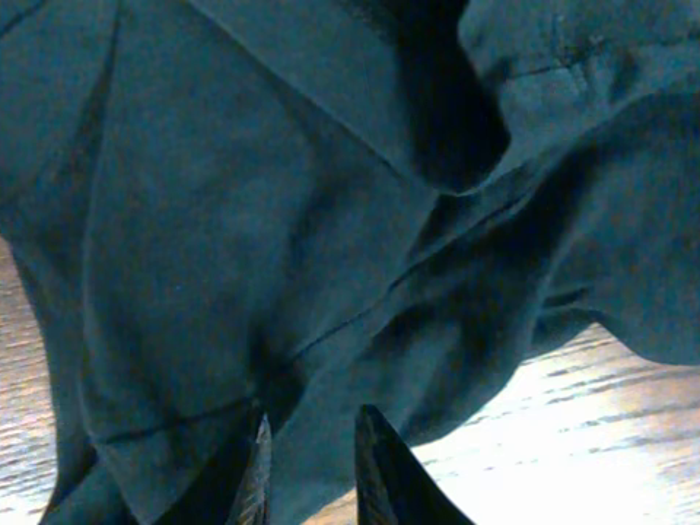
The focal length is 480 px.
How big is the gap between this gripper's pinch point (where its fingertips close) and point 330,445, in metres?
0.04

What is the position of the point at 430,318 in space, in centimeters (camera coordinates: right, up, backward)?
(2.2, -1.5, -13.2)

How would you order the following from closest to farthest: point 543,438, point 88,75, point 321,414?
point 88,75 < point 321,414 < point 543,438

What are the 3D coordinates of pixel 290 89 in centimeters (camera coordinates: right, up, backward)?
(-1.5, 4.3, -11.8)

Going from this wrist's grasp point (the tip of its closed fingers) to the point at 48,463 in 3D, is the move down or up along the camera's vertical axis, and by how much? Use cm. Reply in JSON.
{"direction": "down", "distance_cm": 1.8}

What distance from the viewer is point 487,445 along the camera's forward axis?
0.476ft

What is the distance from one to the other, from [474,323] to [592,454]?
64 millimetres

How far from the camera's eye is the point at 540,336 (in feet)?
0.46

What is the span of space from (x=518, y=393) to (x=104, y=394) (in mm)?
116

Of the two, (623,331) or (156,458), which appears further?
(623,331)

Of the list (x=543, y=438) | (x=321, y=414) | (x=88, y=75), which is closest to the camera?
(x=88, y=75)

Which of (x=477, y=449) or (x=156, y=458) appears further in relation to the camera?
(x=477, y=449)

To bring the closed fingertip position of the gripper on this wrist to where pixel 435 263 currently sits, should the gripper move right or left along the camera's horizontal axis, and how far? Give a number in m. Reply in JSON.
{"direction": "right", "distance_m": 0.031}

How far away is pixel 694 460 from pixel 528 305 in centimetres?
8.8

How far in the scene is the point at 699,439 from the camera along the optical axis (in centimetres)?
16.2

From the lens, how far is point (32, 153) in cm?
10.5

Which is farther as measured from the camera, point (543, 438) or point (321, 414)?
point (543, 438)

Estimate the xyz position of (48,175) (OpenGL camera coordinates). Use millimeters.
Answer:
(-71, 21, -107)

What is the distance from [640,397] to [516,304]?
5.9cm

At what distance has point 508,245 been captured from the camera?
13.5 cm

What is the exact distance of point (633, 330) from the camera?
0.15m

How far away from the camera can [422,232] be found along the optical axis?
0.424 ft

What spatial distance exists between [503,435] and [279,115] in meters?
0.11

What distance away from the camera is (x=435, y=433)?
13.8 centimetres

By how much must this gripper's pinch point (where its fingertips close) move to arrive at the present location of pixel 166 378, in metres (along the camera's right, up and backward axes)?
(-0.040, 0.004, -0.024)

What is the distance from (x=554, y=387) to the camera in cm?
14.8

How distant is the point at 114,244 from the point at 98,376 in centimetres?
3.4
